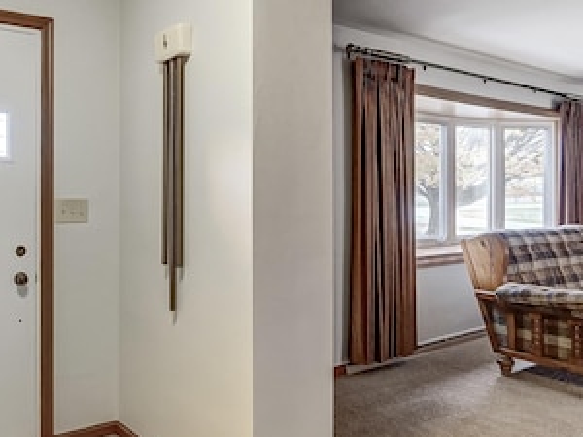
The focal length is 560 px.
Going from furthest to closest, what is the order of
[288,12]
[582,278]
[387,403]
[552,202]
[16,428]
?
[552,202] → [582,278] → [387,403] → [16,428] → [288,12]

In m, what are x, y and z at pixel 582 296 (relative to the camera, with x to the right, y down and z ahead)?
(1.67, 0.44, 3.79)

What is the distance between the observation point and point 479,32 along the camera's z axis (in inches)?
165

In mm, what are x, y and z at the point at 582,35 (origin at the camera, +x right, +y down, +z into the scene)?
(2010, -1320, 4417)

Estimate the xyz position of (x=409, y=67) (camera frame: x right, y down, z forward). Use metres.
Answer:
(0.82, -1.12, 4.30)

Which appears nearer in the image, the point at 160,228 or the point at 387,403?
the point at 160,228

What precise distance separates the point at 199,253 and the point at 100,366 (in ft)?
3.15

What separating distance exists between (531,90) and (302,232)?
4217 mm

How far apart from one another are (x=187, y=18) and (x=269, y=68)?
505 millimetres

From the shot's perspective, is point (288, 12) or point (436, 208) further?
point (436, 208)

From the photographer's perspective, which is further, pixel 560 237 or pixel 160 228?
pixel 560 237

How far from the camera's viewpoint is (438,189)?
17.2 ft

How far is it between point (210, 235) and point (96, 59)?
1.17 metres

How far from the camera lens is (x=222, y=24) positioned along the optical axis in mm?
2089

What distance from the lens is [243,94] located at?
2.02 meters

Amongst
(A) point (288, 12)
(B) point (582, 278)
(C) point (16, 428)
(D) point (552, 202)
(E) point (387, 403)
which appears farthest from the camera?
(D) point (552, 202)

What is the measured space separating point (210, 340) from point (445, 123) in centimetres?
365

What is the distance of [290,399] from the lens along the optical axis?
7.18ft

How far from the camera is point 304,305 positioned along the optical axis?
2.23 meters

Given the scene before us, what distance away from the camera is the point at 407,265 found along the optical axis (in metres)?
4.26

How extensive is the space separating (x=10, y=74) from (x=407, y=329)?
3180 millimetres

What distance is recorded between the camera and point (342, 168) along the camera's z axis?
3993mm

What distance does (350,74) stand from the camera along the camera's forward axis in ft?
13.0
